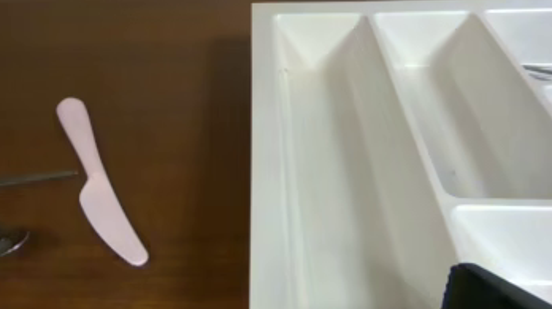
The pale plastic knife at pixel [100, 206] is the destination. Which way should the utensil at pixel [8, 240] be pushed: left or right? right
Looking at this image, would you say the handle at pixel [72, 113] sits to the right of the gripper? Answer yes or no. no
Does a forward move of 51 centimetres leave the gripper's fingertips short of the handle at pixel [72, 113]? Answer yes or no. no
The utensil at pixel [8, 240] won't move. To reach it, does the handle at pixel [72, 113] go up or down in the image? down
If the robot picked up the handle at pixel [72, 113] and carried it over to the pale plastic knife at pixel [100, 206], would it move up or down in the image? down
